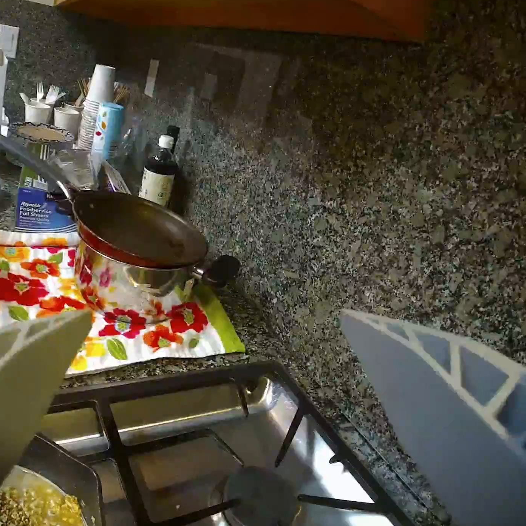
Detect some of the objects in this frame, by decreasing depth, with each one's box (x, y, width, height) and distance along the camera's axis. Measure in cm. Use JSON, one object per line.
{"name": "white paper cup", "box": [54, 105, 28, 31], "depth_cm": 125.1}
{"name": "white paper cup", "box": [25, 102, 28, 22], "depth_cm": 122.9}
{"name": "white paper cup", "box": [86, 64, 30, 38], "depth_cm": 107.9}
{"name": "blue cup", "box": [91, 102, 33, 57], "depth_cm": 96.9}
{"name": "dark glass bottle", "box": [139, 135, 40, 71], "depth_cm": 79.4}
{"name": "blue foil box", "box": [15, 167, 62, 65], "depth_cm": 63.9}

